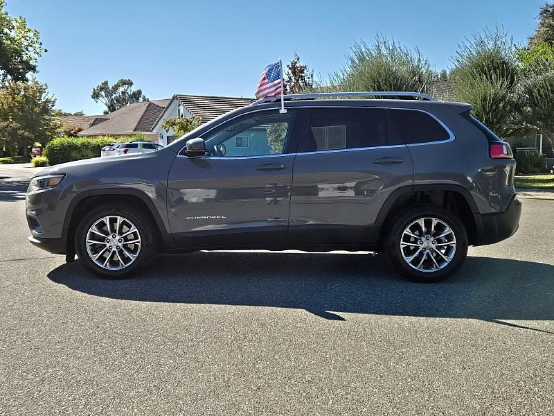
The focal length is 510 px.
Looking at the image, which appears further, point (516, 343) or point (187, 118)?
point (187, 118)

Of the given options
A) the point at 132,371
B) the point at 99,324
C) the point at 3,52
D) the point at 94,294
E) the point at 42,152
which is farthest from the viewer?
the point at 42,152

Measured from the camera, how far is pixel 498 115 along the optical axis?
60.7ft

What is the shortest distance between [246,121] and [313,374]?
3085 mm

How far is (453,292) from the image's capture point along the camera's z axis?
16.6 ft

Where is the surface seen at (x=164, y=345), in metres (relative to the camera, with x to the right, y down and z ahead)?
(-0.82, 1.01, 3.74)

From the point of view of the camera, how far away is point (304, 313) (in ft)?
14.6

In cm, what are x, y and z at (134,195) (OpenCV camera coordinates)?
(-150, -14, 536)

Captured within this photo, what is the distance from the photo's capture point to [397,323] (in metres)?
4.19

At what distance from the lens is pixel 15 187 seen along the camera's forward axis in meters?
19.8

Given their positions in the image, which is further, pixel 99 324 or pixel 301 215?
pixel 301 215

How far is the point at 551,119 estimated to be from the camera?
18406mm

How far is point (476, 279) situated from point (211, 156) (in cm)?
317

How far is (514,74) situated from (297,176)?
1704 cm

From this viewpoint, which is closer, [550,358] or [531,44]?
[550,358]

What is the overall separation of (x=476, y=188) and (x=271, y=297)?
94.8 inches

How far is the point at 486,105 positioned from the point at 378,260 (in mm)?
14174

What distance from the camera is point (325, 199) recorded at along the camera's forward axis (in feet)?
17.4

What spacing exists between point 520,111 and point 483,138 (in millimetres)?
15412

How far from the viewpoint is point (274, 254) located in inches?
273

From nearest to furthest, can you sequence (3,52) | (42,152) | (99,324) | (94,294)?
(99,324), (94,294), (3,52), (42,152)

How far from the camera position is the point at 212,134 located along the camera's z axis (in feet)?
18.0

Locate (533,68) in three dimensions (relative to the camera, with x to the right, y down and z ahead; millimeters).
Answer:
(9409, -5103, 18703)
